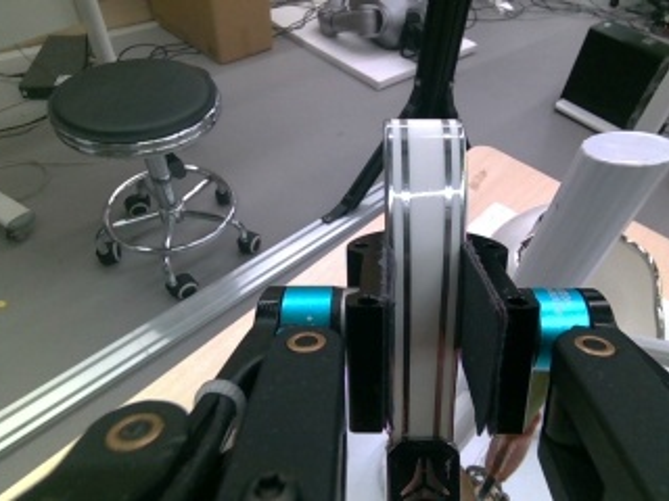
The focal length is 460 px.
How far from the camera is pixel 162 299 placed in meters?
1.13

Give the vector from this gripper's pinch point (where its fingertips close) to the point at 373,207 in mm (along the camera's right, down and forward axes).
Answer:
(99, -137, 1259)

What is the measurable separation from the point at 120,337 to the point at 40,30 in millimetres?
1123

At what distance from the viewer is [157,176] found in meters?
1.07

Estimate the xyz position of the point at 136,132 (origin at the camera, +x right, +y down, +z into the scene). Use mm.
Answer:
(-354, -213, 854)

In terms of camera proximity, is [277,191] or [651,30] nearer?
[277,191]

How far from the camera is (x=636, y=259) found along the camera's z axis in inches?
12.12

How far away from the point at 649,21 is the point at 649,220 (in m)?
2.00

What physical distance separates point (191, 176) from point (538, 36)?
2149 millimetres

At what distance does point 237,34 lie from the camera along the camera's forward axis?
1.91 meters

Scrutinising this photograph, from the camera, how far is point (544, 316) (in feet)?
0.24

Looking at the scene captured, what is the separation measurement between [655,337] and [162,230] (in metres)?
1.19

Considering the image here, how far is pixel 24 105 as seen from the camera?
1.67 metres

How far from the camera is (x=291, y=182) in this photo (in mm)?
1458

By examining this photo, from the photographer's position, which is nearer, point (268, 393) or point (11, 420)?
point (268, 393)

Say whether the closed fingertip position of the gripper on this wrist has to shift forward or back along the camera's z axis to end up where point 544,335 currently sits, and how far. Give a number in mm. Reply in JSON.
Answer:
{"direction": "back", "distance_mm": 40}

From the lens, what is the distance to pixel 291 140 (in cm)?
161.2

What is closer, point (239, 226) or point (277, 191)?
point (239, 226)

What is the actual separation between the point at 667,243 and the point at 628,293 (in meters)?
0.24

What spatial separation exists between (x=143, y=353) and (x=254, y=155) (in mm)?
765

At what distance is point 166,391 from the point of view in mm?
347

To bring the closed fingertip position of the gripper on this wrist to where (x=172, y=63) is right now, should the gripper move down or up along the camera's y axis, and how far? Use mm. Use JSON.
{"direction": "up", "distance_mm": 412}

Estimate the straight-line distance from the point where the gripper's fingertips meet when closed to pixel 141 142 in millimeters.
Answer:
853

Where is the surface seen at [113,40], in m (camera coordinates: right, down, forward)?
(-0.948, -0.910, 2.054)

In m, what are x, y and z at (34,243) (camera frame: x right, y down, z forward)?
(-0.767, -0.019, 1.240)

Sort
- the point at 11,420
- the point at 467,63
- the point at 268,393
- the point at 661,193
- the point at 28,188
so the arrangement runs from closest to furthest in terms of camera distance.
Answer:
the point at 268,393 → the point at 11,420 → the point at 28,188 → the point at 661,193 → the point at 467,63

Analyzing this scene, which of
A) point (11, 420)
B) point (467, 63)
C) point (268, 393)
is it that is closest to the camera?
point (268, 393)
